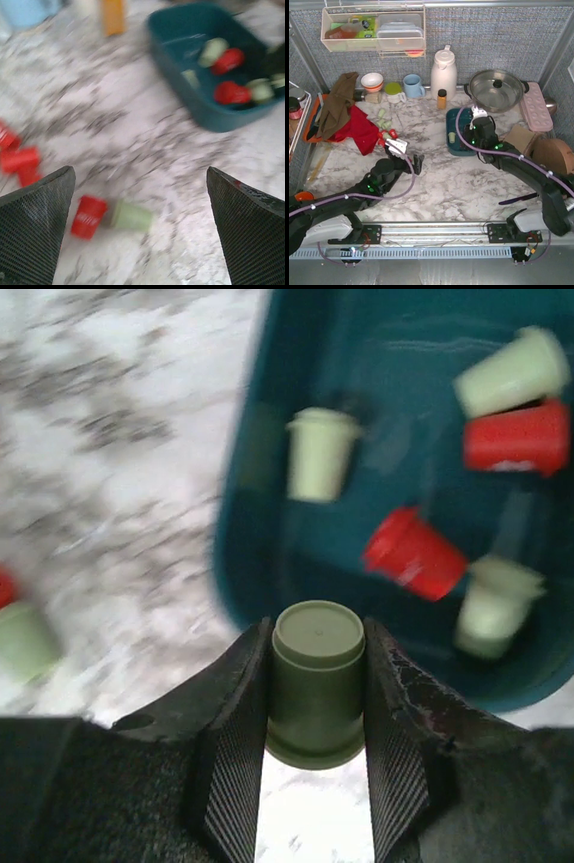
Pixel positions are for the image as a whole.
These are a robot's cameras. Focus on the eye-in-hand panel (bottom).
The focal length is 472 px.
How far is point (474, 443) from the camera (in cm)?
22.8
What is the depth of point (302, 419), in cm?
23.7
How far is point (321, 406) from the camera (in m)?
0.267
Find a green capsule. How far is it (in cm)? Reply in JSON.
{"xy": [319, 676], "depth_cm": 11.3}
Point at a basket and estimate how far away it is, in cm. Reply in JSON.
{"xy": [239, 564], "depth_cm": 22.6}
